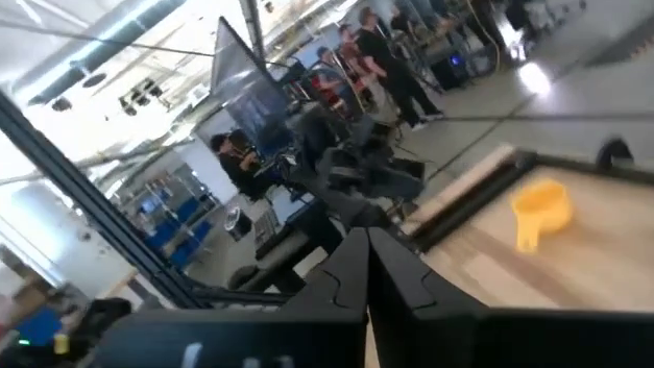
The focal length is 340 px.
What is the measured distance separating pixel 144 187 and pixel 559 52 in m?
5.396

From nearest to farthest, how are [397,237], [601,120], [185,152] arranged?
[397,237], [601,120], [185,152]

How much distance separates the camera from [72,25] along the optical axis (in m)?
3.653

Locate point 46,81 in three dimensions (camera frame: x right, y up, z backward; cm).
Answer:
(-316.8, 115.4, -384.3)

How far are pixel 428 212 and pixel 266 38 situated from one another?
4.450m

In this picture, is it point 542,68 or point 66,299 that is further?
point 542,68

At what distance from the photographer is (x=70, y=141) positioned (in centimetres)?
427.9

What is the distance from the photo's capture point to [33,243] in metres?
3.592

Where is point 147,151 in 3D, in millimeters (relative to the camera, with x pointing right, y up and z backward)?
(-2355, 424, -4463)

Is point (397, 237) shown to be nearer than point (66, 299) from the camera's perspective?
Yes

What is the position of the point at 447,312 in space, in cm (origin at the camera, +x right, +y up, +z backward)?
(2.0, -2.1, -5.6)

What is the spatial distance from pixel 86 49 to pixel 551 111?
193.38 inches

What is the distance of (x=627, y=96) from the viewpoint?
245.7cm

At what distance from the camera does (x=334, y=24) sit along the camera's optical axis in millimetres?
4609

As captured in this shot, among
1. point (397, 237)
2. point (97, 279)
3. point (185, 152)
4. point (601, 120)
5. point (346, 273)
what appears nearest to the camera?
point (346, 273)

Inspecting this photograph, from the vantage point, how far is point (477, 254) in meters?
0.600

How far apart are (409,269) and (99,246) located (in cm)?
465.3

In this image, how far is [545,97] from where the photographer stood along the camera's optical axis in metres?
3.300

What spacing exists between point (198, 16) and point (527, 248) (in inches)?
189.41

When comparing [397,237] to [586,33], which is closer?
[397,237]

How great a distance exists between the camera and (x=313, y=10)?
4.606 metres

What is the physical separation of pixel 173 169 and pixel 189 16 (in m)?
1.954

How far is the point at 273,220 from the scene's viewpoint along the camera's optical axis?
1.365 meters
